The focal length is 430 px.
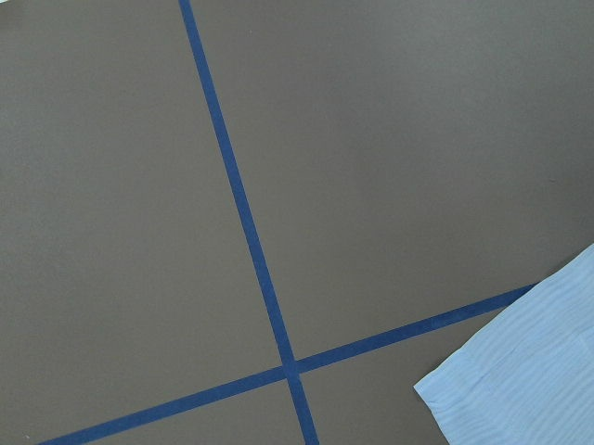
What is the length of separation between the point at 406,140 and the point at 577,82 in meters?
0.17

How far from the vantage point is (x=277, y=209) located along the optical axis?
0.36m

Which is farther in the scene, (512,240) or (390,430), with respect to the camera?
(512,240)

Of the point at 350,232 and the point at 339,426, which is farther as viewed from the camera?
the point at 350,232

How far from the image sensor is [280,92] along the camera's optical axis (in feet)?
1.25

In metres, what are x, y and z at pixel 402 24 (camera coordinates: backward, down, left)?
(-0.397, -0.185, -0.097)

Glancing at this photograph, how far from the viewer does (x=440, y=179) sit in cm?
36.3

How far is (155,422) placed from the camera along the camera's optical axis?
12.63 inches

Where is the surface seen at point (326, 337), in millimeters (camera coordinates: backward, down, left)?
(-334, 88, -22)

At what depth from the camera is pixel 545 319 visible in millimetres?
336

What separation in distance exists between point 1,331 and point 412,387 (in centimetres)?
32.1

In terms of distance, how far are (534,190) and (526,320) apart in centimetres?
10.8

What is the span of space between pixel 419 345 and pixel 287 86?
0.24 meters

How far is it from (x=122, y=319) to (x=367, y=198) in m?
0.22

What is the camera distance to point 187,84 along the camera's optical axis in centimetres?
38.3

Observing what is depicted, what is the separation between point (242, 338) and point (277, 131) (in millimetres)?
176

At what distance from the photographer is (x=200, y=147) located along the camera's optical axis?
36.9 cm

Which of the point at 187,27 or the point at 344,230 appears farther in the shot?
the point at 187,27

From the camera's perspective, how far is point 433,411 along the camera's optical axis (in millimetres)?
321

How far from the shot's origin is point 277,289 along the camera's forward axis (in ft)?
1.12

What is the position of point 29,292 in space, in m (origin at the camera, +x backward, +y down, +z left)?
(-0.342, 0.054, 0.213)
